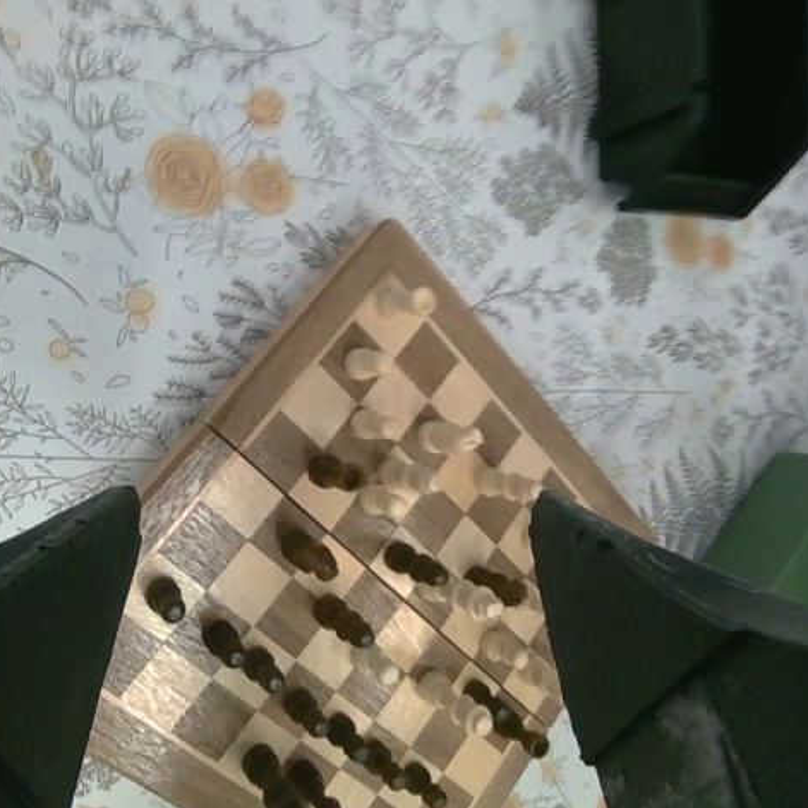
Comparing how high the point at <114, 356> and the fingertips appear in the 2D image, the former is higher.
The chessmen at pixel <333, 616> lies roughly 19.1 centimeters from the fingertips.
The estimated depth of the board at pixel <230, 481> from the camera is 31.3 centimeters.
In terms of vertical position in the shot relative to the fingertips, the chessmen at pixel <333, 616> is further down.
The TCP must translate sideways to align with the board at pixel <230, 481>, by 4.9 centimeters to the left.
